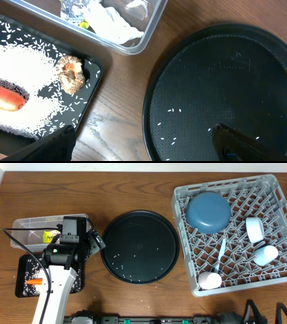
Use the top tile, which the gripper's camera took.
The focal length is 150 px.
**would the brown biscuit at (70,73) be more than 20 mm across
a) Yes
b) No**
a

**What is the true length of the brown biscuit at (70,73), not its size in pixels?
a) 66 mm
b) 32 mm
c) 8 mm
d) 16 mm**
a

